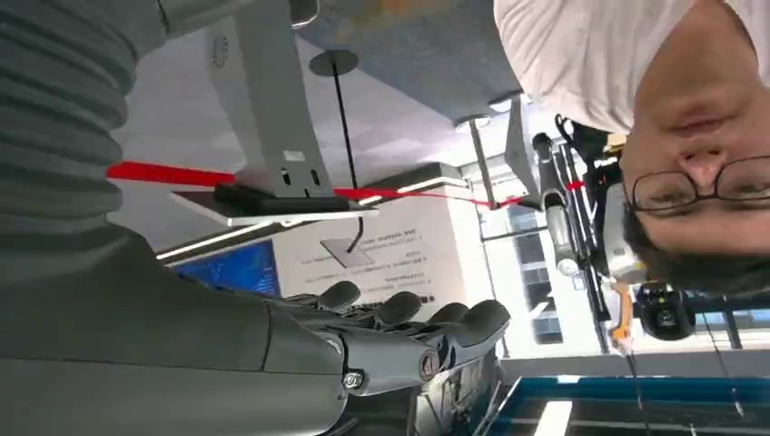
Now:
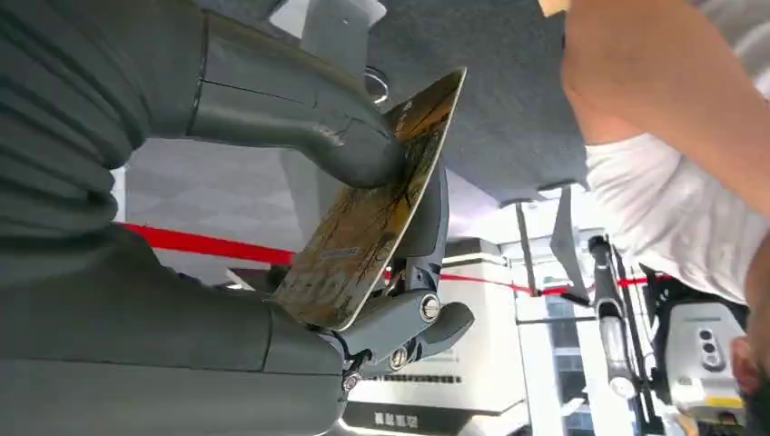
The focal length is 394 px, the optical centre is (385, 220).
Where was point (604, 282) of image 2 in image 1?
[548, 176]
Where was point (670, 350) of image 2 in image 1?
[607, 226]
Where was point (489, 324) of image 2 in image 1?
[456, 244]
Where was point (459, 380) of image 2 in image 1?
[432, 299]
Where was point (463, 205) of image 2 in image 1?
[418, 128]
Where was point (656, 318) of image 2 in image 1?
[595, 203]
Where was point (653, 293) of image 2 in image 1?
[593, 181]
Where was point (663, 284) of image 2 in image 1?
[601, 172]
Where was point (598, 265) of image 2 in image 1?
[542, 160]
